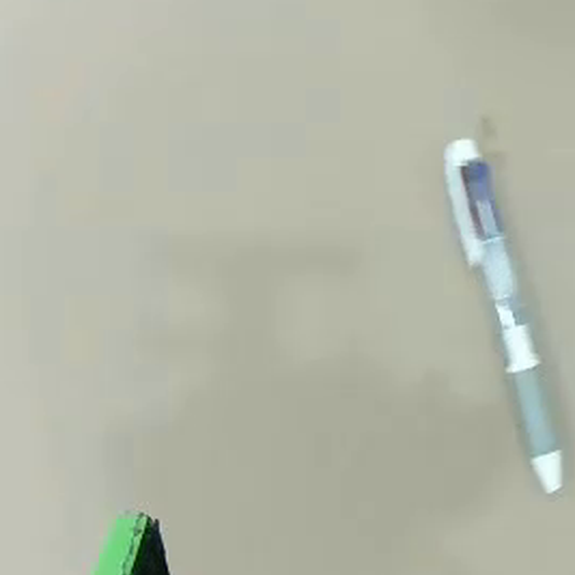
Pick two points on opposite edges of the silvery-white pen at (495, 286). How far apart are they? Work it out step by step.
True size ≈ 14.3 cm
Edges: (457, 140), (550, 492)
Apparent size = sqrt((550 - 457)^2 + (492 - 140)^2) = 364 px
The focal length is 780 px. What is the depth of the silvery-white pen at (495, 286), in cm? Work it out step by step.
Depth = focal length * true size / apparent size = 780 * 14.3 / 364 = 30.6 cm
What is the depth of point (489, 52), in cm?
30.4
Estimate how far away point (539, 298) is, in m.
0.302
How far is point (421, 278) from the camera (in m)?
0.308
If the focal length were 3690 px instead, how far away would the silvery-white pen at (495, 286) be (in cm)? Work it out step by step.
Depth = focal length * true size / apparent size = 3690 * 14.3 / 364 = 145.0 cm
